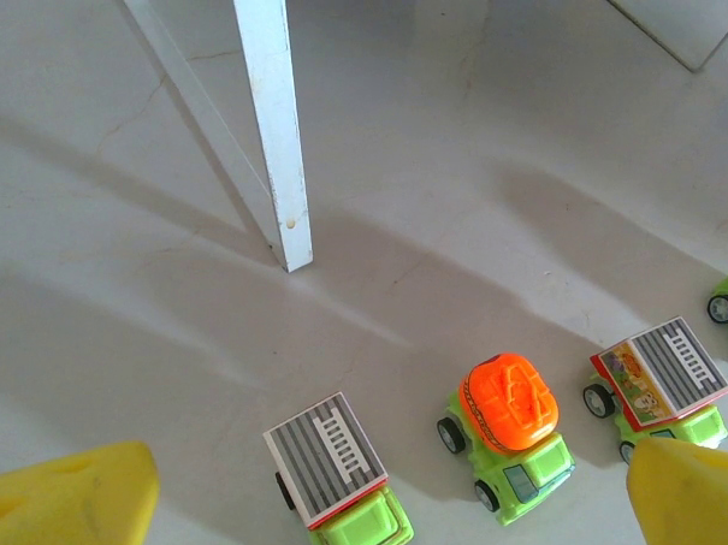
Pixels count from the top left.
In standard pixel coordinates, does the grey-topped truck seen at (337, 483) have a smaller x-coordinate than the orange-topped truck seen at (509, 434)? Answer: yes
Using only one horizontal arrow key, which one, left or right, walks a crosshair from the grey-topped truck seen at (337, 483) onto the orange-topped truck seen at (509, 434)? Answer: right
